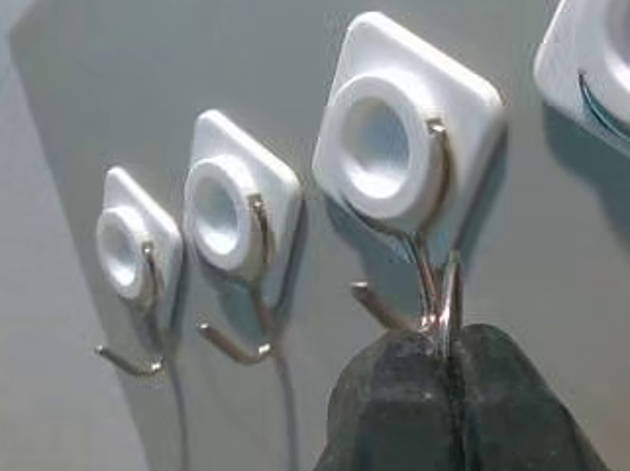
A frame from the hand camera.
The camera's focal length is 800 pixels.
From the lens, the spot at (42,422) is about 389 millimeters away.
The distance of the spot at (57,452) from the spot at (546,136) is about 321 millimeters.
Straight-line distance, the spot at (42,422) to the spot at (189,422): 149 millimeters.
